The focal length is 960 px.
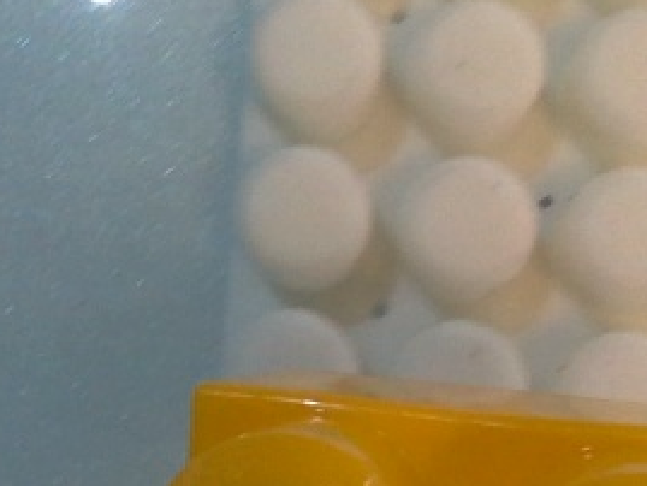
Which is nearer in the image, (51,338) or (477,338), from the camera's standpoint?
(477,338)

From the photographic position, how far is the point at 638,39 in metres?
0.177

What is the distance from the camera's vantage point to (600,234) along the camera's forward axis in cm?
17.3

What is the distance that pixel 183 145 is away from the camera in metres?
0.213

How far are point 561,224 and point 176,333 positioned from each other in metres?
0.084

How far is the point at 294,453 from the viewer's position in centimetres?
8.2

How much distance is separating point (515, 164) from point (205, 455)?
0.114 metres

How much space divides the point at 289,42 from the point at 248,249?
0.039 metres

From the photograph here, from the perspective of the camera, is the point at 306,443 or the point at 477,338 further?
the point at 477,338

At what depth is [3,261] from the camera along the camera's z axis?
21.2cm

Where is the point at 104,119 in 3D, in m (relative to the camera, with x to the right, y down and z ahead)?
(-0.047, -0.026, 0.216)

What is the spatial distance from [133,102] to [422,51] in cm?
7.0

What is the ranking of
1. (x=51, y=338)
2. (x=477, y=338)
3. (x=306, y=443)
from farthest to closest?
(x=51, y=338) → (x=477, y=338) → (x=306, y=443)

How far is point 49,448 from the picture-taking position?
0.203m

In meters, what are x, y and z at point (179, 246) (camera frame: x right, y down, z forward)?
(-0.031, 0.001, 0.209)

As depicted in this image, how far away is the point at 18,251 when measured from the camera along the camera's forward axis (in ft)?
0.696

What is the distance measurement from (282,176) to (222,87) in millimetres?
43

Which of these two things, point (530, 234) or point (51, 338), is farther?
point (51, 338)

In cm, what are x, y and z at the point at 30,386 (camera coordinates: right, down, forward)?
(-6.2, 3.1, 20.6)

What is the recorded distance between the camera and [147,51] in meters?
0.218

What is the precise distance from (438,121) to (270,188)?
33 millimetres

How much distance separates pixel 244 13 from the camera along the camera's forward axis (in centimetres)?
21.8

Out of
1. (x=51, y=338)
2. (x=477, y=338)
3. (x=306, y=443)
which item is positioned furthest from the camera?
(x=51, y=338)
